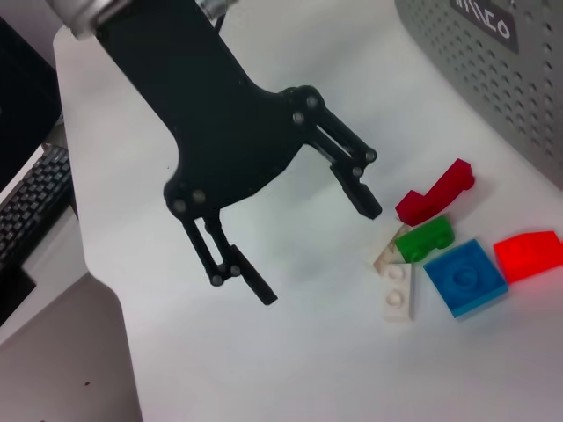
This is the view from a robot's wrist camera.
the white block at (x=398, y=274) width (real) (millimeters):
15
grip width for the small green block at (x=435, y=235) (millimeters):
15
the white block at (x=398, y=274) actual length (millimeters):
33
the cyan block at (x=468, y=280) width, estimated (millimeters):
31
the small green block at (x=435, y=235) estimated length (millimeters):
31
camera range to the cyan block at (x=468, y=280) (millimeters):
282
the cyan block at (x=468, y=280) / the white block at (x=398, y=274) distance (millimeters):
40
